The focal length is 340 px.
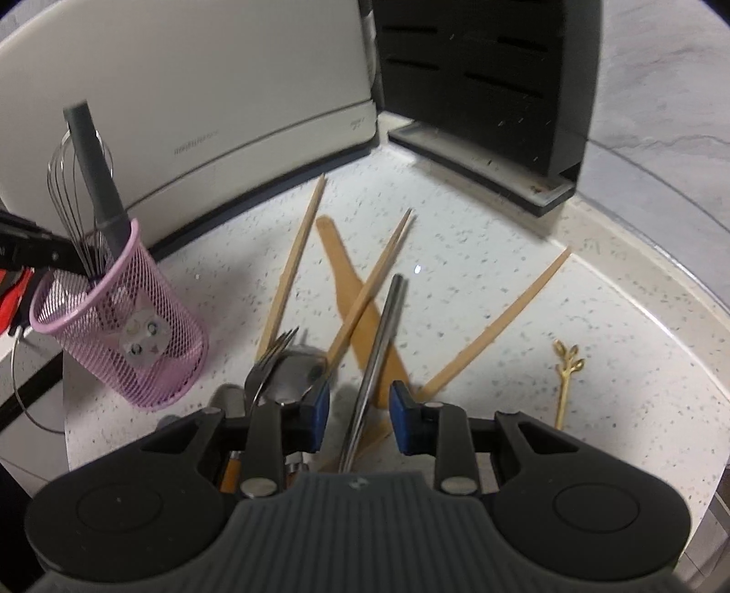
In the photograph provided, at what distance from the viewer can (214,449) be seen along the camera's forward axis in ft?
0.236

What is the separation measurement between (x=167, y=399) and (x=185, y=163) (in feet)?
0.659

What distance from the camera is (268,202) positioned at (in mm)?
323

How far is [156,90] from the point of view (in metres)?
0.197

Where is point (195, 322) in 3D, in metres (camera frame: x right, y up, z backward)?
(-0.112, -0.010, -0.213)

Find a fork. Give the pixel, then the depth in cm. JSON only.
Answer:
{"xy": [269, 361], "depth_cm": 18.3}

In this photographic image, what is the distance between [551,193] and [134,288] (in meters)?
0.251

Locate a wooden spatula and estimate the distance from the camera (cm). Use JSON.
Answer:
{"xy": [342, 269], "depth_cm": 24.3}

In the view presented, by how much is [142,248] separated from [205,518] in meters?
0.158

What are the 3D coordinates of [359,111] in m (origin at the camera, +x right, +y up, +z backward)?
(-0.001, 0.207, -0.320)

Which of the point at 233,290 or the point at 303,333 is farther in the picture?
the point at 233,290

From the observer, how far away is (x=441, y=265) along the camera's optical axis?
23.5 cm

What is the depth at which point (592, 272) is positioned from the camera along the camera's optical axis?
21.1 centimetres

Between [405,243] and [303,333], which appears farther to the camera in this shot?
[405,243]

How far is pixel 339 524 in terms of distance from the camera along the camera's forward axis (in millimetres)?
46

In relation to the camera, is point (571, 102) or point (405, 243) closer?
point (571, 102)

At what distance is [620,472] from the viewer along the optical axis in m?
0.049

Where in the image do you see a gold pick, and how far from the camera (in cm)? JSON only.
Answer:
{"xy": [566, 379], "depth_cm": 16.7}

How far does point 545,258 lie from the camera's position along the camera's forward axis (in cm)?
22.6

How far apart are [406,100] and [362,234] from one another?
117 mm
